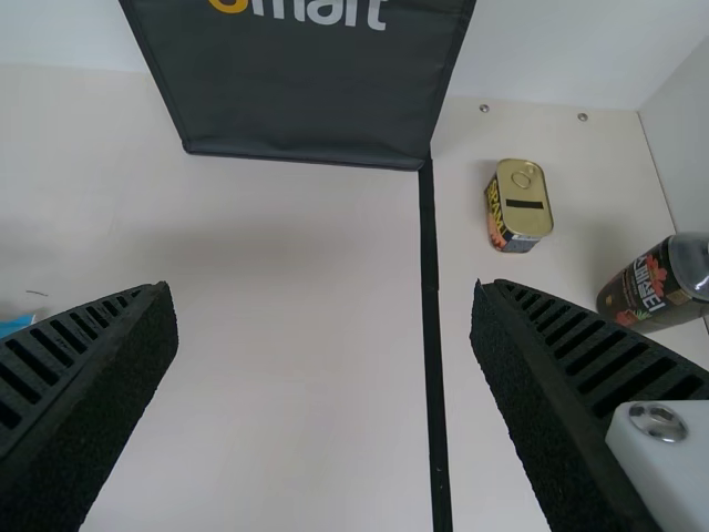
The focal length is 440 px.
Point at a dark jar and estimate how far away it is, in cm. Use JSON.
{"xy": [665, 283], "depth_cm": 38.2}
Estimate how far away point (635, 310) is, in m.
0.42
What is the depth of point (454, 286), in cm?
47.8
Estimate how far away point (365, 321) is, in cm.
45.4
